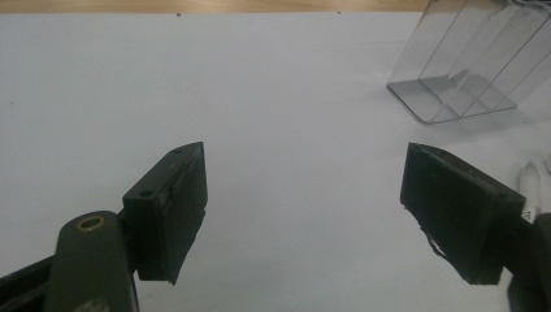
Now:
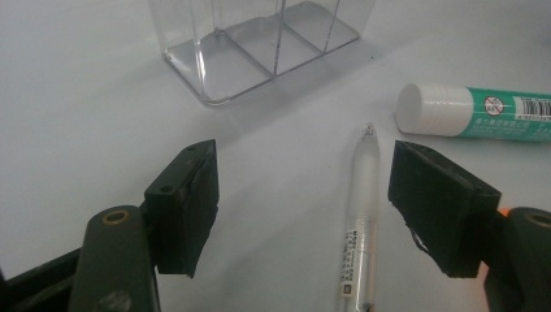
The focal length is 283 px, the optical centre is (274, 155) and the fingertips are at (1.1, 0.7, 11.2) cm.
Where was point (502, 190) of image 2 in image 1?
out of view
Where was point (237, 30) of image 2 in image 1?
[429, 82]
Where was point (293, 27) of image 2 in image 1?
[472, 90]
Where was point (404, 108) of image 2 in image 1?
out of view
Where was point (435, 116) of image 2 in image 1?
out of view
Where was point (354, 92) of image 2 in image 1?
[514, 141]
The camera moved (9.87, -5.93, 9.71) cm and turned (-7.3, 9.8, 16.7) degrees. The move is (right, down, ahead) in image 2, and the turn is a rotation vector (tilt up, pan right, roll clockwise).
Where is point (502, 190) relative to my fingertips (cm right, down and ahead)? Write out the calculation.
Match in image 1: out of view, so can't triangulate
Depth by eye ~ 13.3 cm
Right of the camera ~ 10.9 cm
Down from the camera ~ 1.7 cm
From the fingertips = (right, down, depth) - fingertips = (10.9, 1.7, 13.3) - (1.1, 0.7, 11.2) = (9.8, 1.0, 2.1) cm
Would the fingertips close on that exact spot? no
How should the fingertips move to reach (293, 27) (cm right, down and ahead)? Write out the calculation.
Match in image 1: (472, 90)
Lens distortion: small
Without the rotation = (472, 90) rotated by (7.3, -9.8, -16.7) degrees = (385, 13)
Shift in x = 385 - 293 = 92 px
Pixels from centre = 385 - 274 = 111 px
Depth = (focal length * move right - pixels from centre * move ahead) / shift = (283 * 9.87 - 111 * 9.71) / 92 = (2793.21 - 1077.81) / 92 = 1715.4 / 92 = 18.6 cm
Right of the camera = (x - centre x) * depth / focal length = (293 - 274) * 18.6 / 283 = 1.2 cm
Down from the camera = (y - centre y) * depth / focal length = (27 - 155) * 18.6 / 283 = -8.4 cm
From the fingertips = (right, down, depth) - fingertips = (1.2, -8.4, 18.6) - (1.1, 0.7, 11.2) = (0.1, -9.1, 7.4) cm
Would the fingertips close on that exact spot? no
